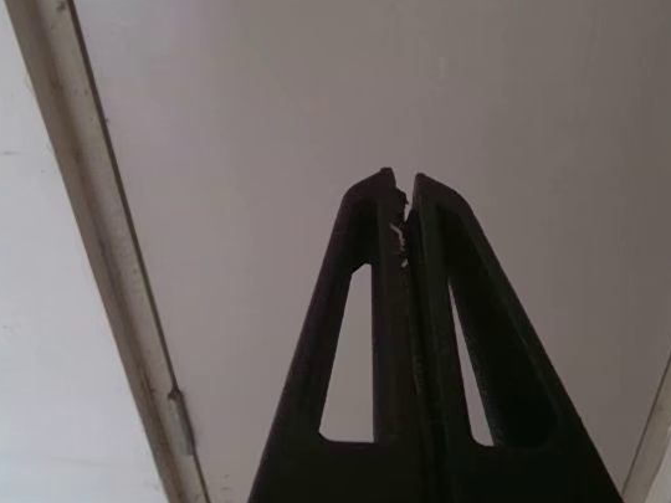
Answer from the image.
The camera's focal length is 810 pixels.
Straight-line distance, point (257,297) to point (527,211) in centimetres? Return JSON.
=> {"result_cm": 25.7}
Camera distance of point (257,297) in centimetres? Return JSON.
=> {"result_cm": 74.9}
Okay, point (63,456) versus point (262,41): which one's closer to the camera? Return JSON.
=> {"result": "point (262,41)"}
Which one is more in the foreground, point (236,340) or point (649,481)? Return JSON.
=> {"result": "point (236,340)"}
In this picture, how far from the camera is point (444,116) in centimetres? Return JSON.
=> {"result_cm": 61.6}
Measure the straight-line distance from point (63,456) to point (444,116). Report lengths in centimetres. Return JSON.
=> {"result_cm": 56.5}
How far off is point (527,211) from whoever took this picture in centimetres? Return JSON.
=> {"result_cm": 67.9}
